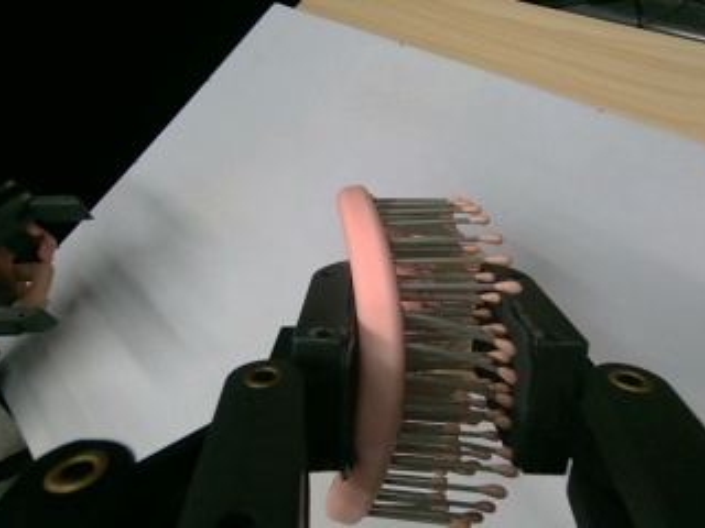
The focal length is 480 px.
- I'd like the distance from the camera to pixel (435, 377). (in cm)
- 8.7cm
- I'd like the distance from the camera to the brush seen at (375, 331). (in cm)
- 8.0cm
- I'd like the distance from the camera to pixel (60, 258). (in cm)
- 52.7cm
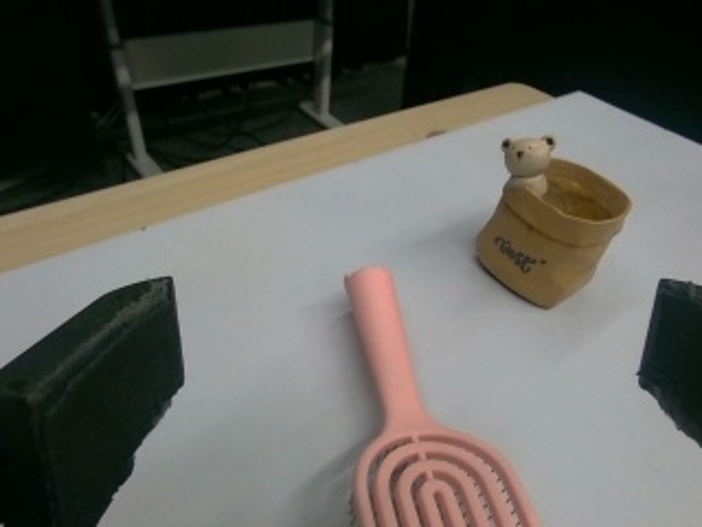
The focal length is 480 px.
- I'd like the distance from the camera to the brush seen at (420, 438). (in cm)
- 22.4cm
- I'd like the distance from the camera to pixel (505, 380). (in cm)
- 28.2cm
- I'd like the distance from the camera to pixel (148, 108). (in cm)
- 189.5cm
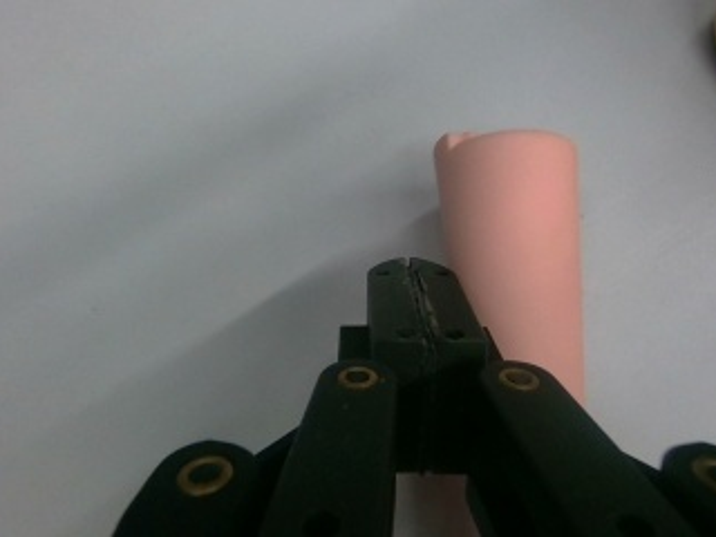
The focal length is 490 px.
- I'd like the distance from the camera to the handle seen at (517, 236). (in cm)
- 9.1cm
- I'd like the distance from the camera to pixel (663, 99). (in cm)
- 14.2cm
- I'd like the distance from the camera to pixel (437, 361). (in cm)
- 7.5cm
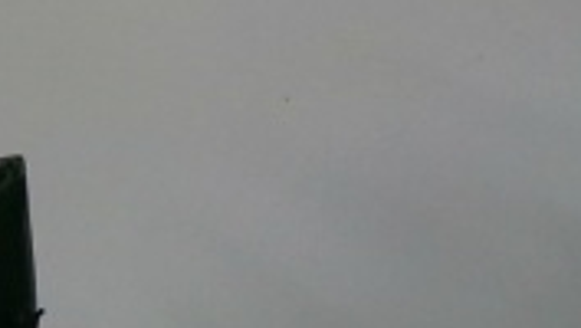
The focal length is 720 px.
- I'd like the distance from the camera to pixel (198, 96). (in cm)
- 23.1cm
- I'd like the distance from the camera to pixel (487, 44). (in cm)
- 22.0cm
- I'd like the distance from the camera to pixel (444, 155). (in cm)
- 19.6cm
